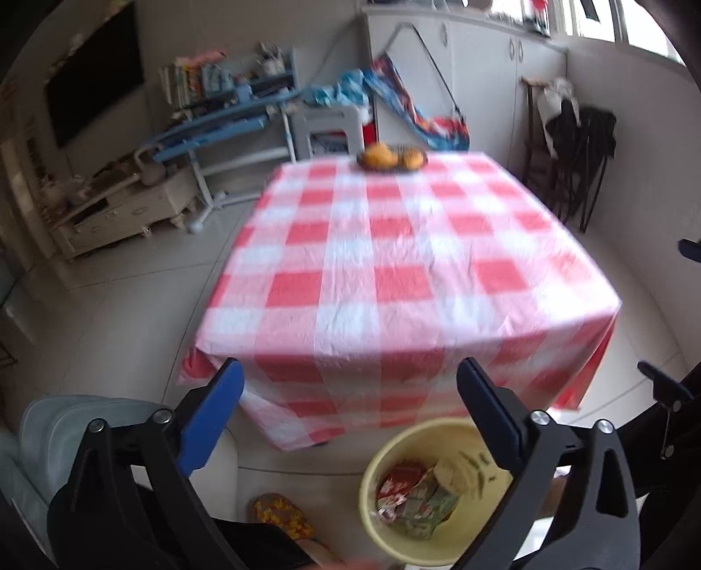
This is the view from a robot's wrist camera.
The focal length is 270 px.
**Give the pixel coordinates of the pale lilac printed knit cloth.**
Pale lilac printed knit cloth not visible

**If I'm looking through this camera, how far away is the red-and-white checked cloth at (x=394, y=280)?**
28.3 centimeters

